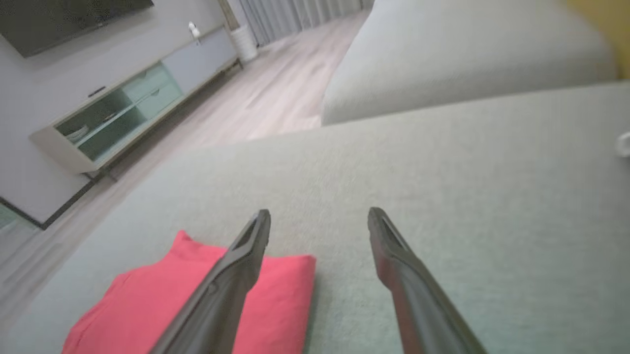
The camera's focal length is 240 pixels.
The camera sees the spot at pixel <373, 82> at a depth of 529 millimeters.
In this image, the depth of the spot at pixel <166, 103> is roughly 2052 millimeters.
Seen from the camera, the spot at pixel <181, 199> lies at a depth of 393 millimeters.
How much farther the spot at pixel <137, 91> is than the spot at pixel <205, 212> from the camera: 1500 millimeters.
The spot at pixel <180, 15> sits 2518 millimeters from the camera.
